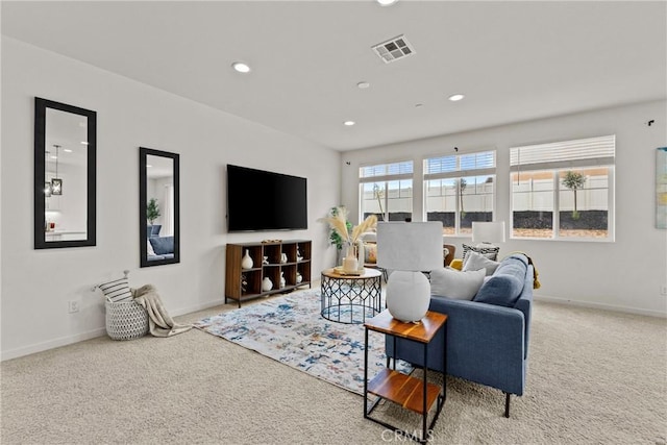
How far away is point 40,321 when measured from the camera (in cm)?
266

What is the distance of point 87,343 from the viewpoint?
2.84 metres

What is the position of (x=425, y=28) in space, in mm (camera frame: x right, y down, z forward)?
(714, -1500, 2338)

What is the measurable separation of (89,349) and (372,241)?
4.70m

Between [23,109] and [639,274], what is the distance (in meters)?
6.86

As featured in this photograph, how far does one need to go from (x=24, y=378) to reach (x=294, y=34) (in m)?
3.28

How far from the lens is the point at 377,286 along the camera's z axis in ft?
12.4

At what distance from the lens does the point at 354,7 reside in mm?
2111

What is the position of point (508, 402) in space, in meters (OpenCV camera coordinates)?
(1.02, 1.06, 1.77)

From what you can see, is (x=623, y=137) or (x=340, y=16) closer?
(x=340, y=16)

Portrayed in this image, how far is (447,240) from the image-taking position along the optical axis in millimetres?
5305

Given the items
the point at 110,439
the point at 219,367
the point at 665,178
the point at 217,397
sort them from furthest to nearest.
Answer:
the point at 665,178
the point at 219,367
the point at 217,397
the point at 110,439

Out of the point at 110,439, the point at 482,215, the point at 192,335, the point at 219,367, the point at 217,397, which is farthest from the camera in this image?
the point at 482,215

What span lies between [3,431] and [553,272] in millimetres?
5700

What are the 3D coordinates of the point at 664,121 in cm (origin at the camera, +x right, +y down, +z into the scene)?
(408, -125, 373)

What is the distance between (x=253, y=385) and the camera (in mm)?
2129

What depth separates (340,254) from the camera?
6.52 m

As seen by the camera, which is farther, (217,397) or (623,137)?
(623,137)

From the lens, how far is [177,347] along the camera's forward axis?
108 inches

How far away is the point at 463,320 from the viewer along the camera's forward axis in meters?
1.88

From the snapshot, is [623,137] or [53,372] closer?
[53,372]

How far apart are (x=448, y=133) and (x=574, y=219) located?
7.44 ft

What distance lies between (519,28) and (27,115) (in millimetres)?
4104
